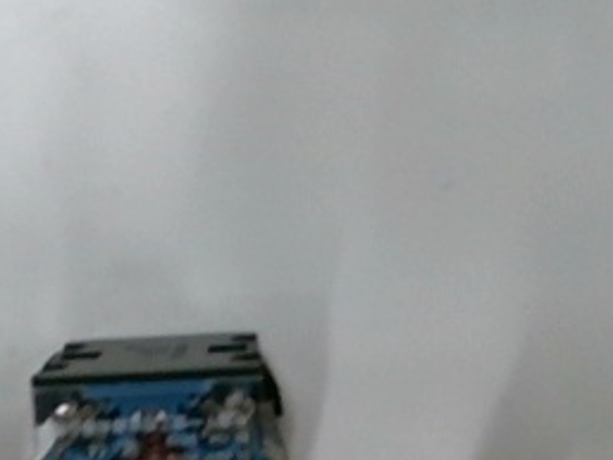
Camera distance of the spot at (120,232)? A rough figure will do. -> 17 cm
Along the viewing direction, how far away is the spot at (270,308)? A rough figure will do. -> 17 cm
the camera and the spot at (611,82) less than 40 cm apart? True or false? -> true
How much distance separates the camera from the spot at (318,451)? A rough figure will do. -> 17 cm
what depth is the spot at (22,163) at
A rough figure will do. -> 16 cm
